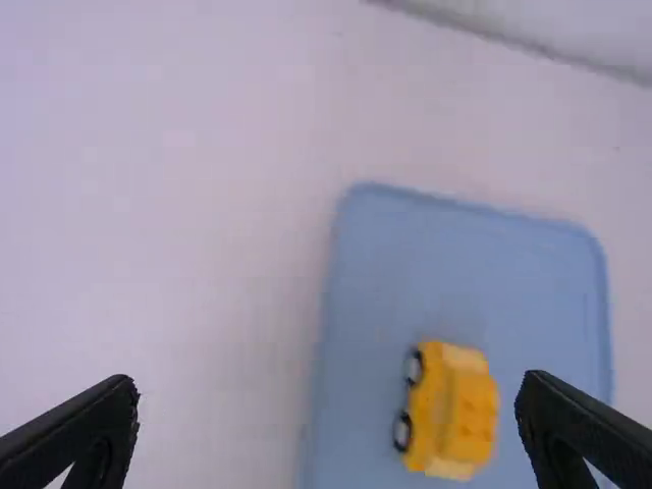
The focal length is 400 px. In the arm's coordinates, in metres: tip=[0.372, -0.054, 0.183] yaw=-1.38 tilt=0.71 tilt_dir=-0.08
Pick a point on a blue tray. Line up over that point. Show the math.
Blue tray: at (377, 233)
Going straight down, the gripper lands at: (265, 358)
Gap right in the picture ~ 0.093 m
Gap up in the picture ~ 0.104 m
Picture right, in the arm's axes = (cos(yaw), sin(yaw)) = (cos(-1.38), sin(-1.38)) = (0.190, -0.982)
Picture up, in the arm's axes = (-sin(yaw), cos(yaw)) = (0.982, 0.190)
Move = gap right * picture right + gap up * picture up = 0.093 * (0.190, -0.982) + 0.104 * (0.982, 0.190) = (0.120, -0.072) m
Goal = tip + move = (0.372, -0.054) + (0.120, -0.072) = (0.492, -0.126) m
Distance to move = sqrt(0.120**2 + (-0.072)**2) = 0.140 m
Lined up before the move (within 0.02 m)? 0.140 >= 0.02, so no
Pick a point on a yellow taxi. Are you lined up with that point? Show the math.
Yellow taxi: at (455, 411)
Going straight down, the gripper lands at: (265, 358)
Gap right in the picture ~ 0.124 m
Gap up in the picture ~ -0.034 m
Picture right, in the arm's axes = (cos(yaw), sin(yaw)) = (cos(-1.38), sin(-1.38)) = (0.190, -0.982)
Picture up, in the arm's axes = (-sin(yaw), cos(yaw)) = (0.982, 0.190)
Move = gap right * picture right + gap up * picture up = 0.124 * (0.190, -0.982) + (-0.034) * (0.982, 0.190) = (-0.010, -0.128) m
Goal = tip + move = (0.372, -0.054) + (-0.010, -0.128) = (0.362, -0.182) m
Distance to move = sqrt((-0.010)**2 + (-0.128)**2) = 0.128 m
Lined up (within 0.02 m)? 0.128 >= 0.02, so no
